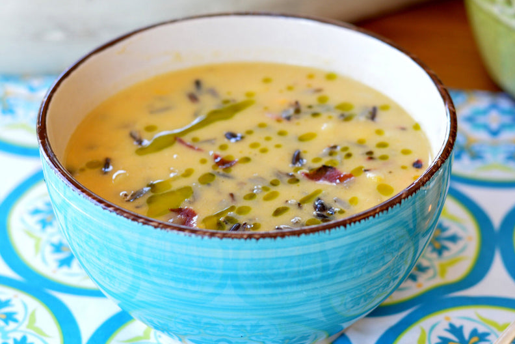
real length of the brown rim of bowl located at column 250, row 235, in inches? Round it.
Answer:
5in
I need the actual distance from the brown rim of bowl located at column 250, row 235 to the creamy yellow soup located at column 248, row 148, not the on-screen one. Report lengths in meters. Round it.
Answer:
0.08m
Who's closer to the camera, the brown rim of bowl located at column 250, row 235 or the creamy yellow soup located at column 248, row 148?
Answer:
the brown rim of bowl
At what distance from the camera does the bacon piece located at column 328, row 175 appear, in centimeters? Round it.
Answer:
40cm
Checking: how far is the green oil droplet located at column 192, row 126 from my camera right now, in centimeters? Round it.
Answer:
43cm
